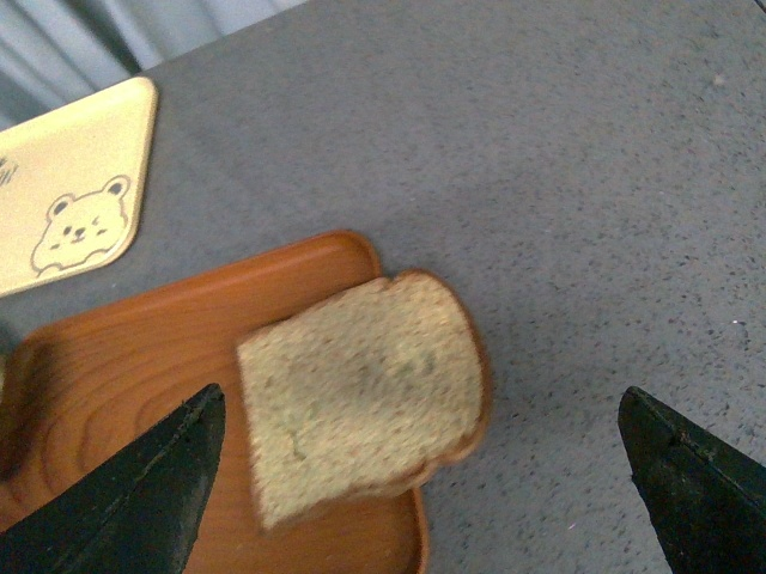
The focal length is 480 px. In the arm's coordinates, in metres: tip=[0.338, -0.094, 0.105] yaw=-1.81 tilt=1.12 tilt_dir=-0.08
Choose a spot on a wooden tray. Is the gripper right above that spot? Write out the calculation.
Wooden tray: pixel (93, 377)
Spot straight below the gripper: (504, 515)
Error right in the image ≈ -0.281 m
Error up in the image ≈ 0.099 m
Image right, in the arm's axes = (cos(yaw), sin(yaw)) = (cos(-1.81), sin(-1.81)) = (-0.237, -0.972)
Image up, in the arm's axes = (-sin(yaw), cos(yaw)) = (0.972, -0.237)
Move = error right × image right + error up × image up = -0.281 × (-0.237, -0.972) + 0.099 × (0.972, -0.237) = (0.163, 0.250) m
Target = tip + move = (0.338, -0.094) + (0.163, 0.250) = (0.501, 0.156) m
Distance to move = √(0.163² + 0.250²) = 0.298 m
Lined up (within 0.02 m)? 0.298 ≥ 0.02, so no
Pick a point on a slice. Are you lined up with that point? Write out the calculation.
Slice: pixel (365, 388)
Spot straight below the gripper: (504, 515)
Error right in the image ≈ -0.062 m
Error up in the image ≈ 0.060 m
Image right, in the arm's axes = (cos(yaw), sin(yaw)) = (cos(-1.81), sin(-1.81)) = (-0.237, -0.972)
Image up, in the arm's axes = (-sin(yaw), cos(yaw)) = (0.972, -0.237)
Move = error right × image right + error up × image up = -0.062 × (-0.237, -0.972) + 0.060 × (0.972, -0.237) = (0.073, 0.046) m
Target = tip + move = (0.338, -0.094) + (0.073, 0.046) = (0.411, -0.048) m
Distance to move = √(0.073² + 0.046²) = 0.086 m
Lined up (within 0.02 m)? 0.086 ≥ 0.02, so no
